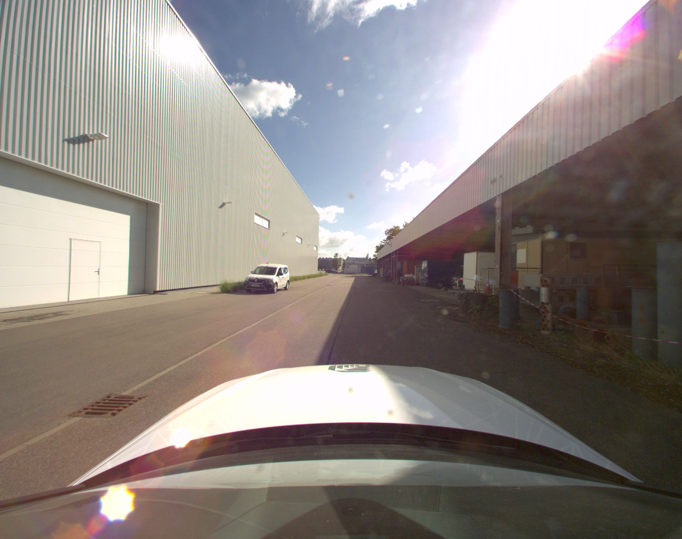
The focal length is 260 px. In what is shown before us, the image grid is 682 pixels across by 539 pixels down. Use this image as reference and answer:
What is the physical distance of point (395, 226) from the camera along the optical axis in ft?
227

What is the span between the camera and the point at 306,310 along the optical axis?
9.67 metres

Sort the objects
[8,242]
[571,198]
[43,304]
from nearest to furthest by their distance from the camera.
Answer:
1. [8,242]
2. [43,304]
3. [571,198]

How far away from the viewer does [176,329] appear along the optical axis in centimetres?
651

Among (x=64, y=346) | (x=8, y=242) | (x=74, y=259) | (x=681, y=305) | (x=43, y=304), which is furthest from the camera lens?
(x=74, y=259)

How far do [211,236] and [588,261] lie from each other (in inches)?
761

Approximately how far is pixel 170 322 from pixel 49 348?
2.45m

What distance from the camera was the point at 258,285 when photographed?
48.8 ft

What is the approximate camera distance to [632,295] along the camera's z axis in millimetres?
4432

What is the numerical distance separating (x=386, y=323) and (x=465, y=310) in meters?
2.78

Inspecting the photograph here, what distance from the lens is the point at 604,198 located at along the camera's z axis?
1209 centimetres

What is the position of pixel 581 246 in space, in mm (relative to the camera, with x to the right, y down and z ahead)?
(8401, -753, 9108)

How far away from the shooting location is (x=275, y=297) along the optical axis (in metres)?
13.8

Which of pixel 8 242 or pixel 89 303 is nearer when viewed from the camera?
pixel 8 242

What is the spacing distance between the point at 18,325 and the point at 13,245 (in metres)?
3.60

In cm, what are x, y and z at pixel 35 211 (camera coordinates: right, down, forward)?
(-1007, -181, 829)

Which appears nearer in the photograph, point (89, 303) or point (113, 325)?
point (113, 325)

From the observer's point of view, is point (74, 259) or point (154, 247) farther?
point (154, 247)

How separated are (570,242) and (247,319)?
11367 mm

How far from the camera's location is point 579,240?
8.92 meters

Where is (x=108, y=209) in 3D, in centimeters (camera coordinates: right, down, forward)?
(-993, -241, 1068)

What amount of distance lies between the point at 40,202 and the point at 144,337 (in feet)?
23.6

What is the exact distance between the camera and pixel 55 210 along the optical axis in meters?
8.82
